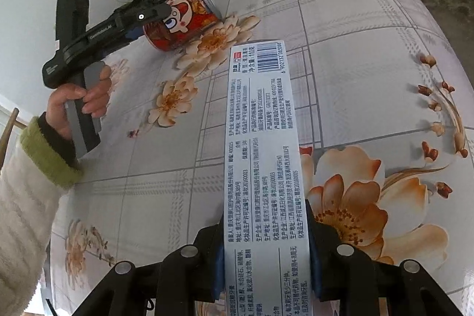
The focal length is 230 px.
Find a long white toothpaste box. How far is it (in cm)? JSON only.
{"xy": [261, 146], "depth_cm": 10.0}
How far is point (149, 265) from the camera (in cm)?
7.3
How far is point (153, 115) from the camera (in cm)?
23.3
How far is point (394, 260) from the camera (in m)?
0.095
